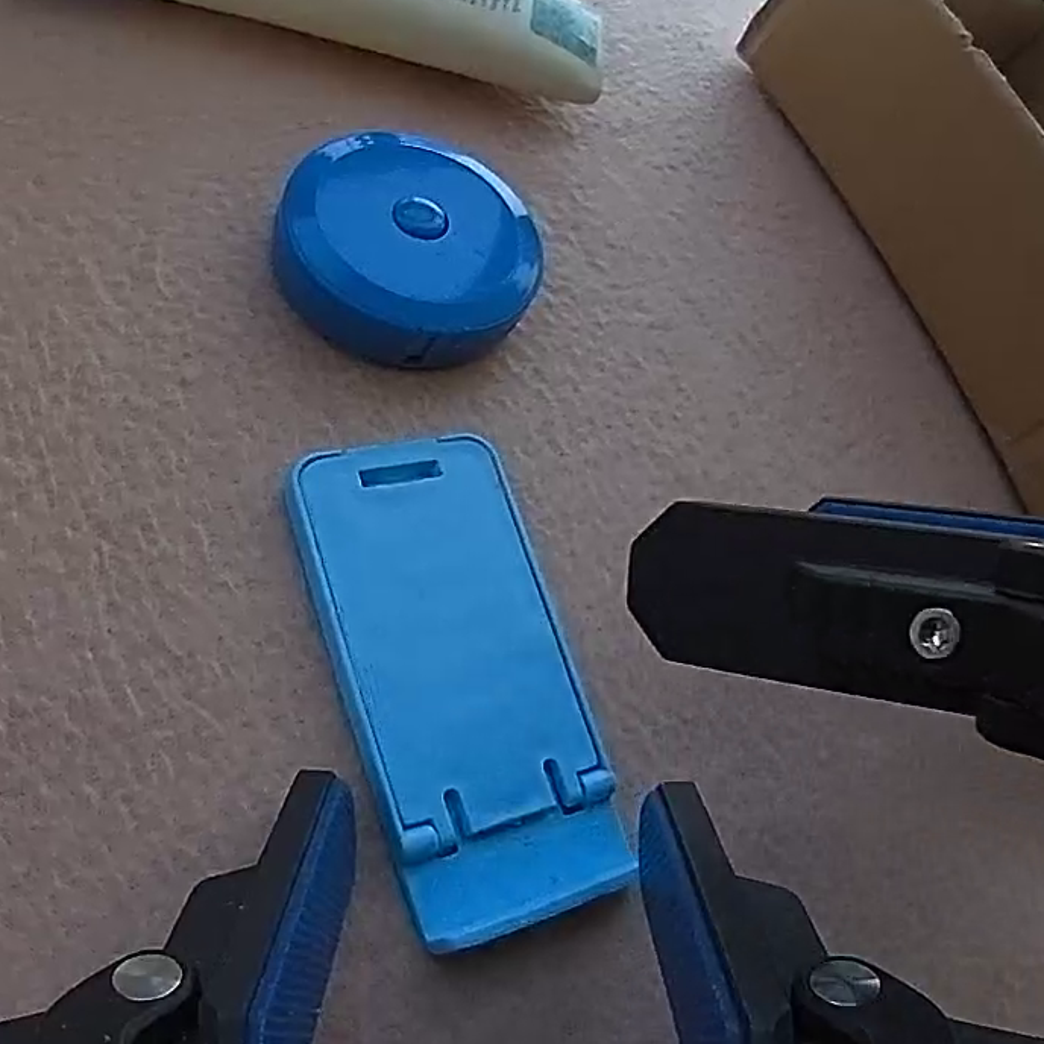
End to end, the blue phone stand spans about 7.7 centimetres.
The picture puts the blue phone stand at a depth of 13.6 centimetres.
